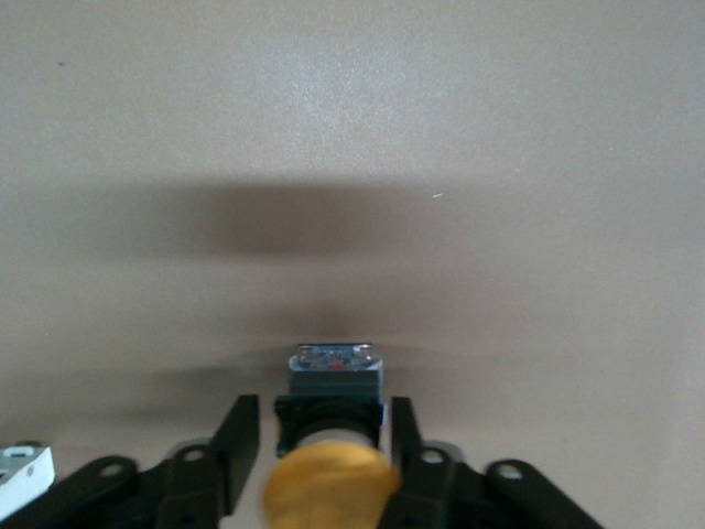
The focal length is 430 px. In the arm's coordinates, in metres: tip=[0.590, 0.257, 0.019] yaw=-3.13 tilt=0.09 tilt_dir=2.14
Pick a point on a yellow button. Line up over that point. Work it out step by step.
Yellow button: at (328, 485)
Spot straight below the gripper: (327, 391)
Offset right in the picture ≈ 0.001 m
Offset up in the picture ≈ 0.012 m, ignoring height (the point only appears below the landing spot because of the viewpoint)
Picture right, in the arm's axes = (cos(yaw), sin(yaw)) = (cos(-3.13), sin(-3.13)) = (-1.000, -0.012)
Picture up, in the arm's axes = (-sin(yaw), cos(yaw)) = (0.012, -1.000)
Move = offset right * picture right + offset up * picture up = 0.001 * (-1.000, -0.012) + 0.012 * (0.012, -1.000) = (-0.001, -0.012) m
Target = tip + move = (0.590, 0.257) + (-0.001, -0.012) = (0.589, 0.245) m
Distance to move = sqrt((-0.001)^2 + (-0.012)^2) = 0.012 m
Lined up to begin with (within 0.02 m)? 0.012 < 0.02, so yes
